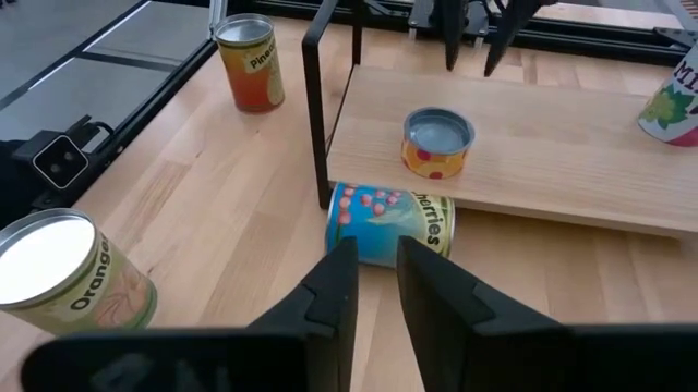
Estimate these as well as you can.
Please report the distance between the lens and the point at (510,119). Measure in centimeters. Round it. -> 39 centimeters.
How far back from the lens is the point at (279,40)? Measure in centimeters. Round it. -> 57 centimeters.
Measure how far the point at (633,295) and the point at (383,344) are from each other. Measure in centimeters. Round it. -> 22 centimeters.
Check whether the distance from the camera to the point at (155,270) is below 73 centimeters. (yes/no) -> Yes.
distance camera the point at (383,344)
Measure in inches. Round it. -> 11 inches.
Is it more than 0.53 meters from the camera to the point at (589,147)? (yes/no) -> No.
